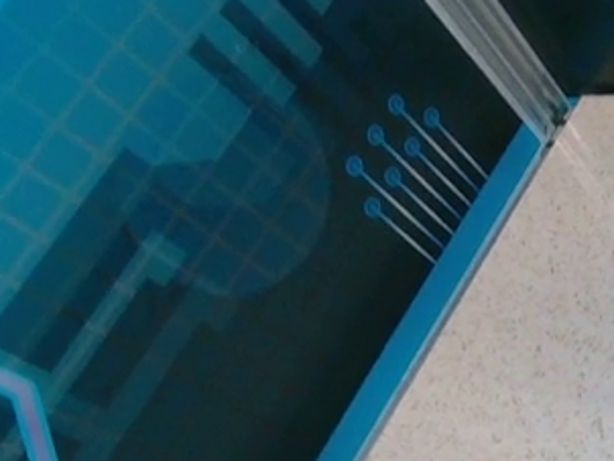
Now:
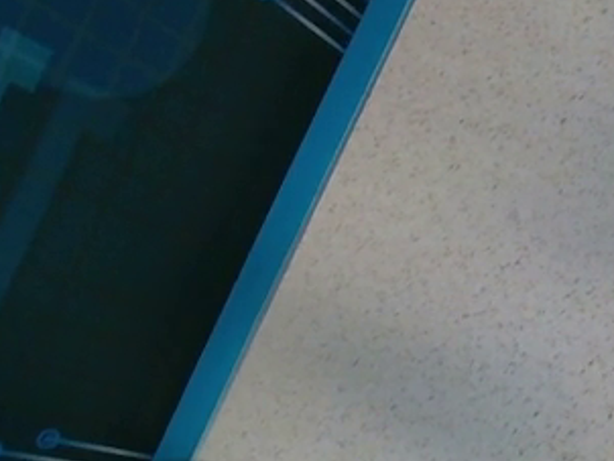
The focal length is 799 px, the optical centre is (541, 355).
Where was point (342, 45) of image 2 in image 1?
[434, 257]
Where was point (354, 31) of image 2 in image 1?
[446, 245]
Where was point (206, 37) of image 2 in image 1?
[318, 246]
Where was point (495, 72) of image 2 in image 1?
[581, 289]
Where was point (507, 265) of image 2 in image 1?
out of view
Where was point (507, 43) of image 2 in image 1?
[593, 265]
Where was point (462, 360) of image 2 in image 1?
out of view
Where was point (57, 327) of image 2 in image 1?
out of view
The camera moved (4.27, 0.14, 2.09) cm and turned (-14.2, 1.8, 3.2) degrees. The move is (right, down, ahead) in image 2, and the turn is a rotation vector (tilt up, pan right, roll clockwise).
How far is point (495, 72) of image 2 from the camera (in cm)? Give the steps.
Same point in image 1: (581, 289)
Lens distortion: small
Without the rotation = (581, 289) rotated by (14.2, -1.8, -3.2) degrees = (548, 80)
Shift in x = 548 − 495 = 53 px
Pixels from centre = 548 − 541 = 7 px
Depth = (focal length × move right − pixels from centre × move ahead) / shift = (799 × 4.27 − 7 × 2.09) / 53 = (3411.73 − 14.63) / 53 = 3397.1 / 53 = 64.1 cm
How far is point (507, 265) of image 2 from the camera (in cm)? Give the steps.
Same point in image 1: out of view, so can't triangulate
Depth ≈ 57.0 cm
